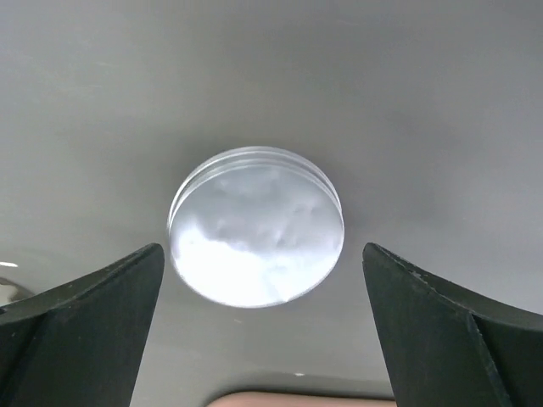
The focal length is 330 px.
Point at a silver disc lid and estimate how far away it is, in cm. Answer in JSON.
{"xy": [256, 237], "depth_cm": 13.8}
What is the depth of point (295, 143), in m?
0.143
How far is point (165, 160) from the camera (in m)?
0.142
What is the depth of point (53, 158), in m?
0.138
